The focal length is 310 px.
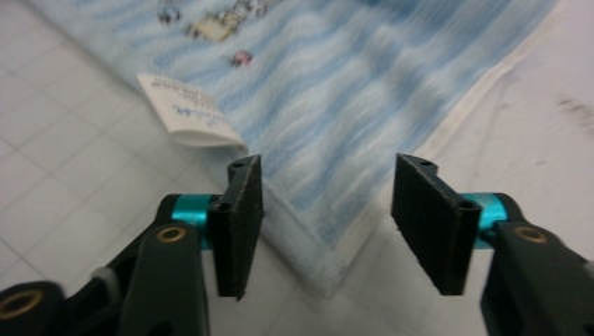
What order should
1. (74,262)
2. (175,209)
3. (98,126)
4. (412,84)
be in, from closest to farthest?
(175,209) → (74,262) → (98,126) → (412,84)

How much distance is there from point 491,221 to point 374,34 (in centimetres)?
13.2

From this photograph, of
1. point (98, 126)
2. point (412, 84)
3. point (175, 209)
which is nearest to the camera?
point (175, 209)

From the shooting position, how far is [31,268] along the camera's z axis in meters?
0.097

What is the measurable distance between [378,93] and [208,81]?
0.267 ft

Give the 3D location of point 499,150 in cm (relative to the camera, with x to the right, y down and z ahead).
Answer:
(9.1, -0.8, 13.4)

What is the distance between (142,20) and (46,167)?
9.0 centimetres

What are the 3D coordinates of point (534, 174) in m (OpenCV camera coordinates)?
(0.102, 0.002, 0.129)

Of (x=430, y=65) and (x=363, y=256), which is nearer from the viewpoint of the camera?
(x=363, y=256)

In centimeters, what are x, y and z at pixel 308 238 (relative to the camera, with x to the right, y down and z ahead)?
(0.5, 2.5, 10.9)

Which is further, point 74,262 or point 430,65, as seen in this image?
point 430,65

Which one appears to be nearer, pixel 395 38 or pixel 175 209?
pixel 175 209

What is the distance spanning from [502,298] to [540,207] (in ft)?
0.272

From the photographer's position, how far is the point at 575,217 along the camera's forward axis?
119 mm

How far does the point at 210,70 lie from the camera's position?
14.4 centimetres

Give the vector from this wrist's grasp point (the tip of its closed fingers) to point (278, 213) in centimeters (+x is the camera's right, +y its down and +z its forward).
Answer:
(-1.6, 0.8, 0.0)

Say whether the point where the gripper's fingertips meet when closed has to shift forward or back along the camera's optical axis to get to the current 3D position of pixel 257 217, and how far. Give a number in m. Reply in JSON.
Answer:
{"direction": "back", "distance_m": 0.023}

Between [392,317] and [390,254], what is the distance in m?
0.020

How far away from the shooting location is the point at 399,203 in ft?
0.313

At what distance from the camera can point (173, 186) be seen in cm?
11.5

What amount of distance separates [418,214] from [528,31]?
17.0cm

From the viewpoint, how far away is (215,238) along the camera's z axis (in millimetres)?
70

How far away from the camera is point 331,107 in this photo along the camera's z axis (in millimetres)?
140

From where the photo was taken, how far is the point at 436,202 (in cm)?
7.3

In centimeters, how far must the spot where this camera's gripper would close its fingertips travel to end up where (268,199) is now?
2.0

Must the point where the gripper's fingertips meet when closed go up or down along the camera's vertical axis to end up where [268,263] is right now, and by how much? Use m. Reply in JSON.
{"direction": "down", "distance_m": 0.025}

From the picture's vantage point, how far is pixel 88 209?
108 mm
